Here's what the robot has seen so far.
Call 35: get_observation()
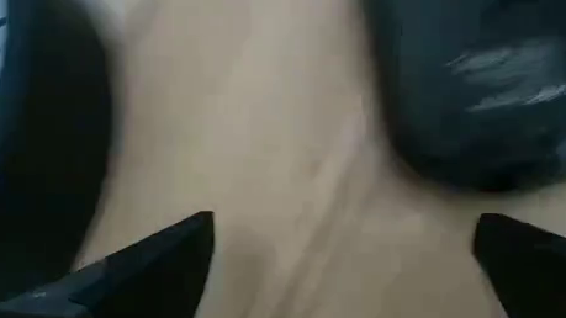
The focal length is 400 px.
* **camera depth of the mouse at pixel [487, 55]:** 10.8 centimeters
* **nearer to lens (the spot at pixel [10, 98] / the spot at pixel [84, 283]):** the spot at pixel [84, 283]
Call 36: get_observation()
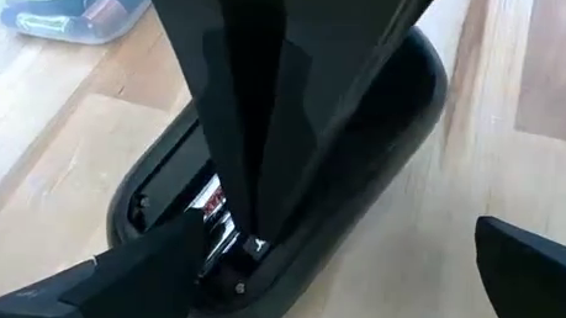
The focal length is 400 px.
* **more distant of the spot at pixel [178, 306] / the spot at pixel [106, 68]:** the spot at pixel [106, 68]
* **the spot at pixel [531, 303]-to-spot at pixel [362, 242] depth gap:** 5.8 centimeters
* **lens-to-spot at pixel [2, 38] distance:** 20.7 centimeters
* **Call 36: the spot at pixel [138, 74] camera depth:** 17.8 centimeters
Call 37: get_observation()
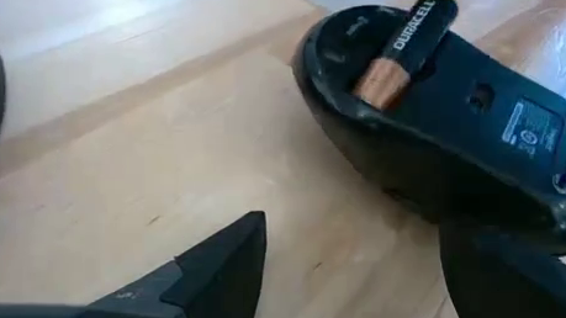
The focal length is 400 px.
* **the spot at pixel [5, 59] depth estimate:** 15.2 centimeters
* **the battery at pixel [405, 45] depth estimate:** 12.4 centimeters
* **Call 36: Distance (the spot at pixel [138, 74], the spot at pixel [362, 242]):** 12.0 centimeters
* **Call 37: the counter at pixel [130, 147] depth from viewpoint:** 13.9 centimeters
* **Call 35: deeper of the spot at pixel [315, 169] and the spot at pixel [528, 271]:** the spot at pixel [315, 169]
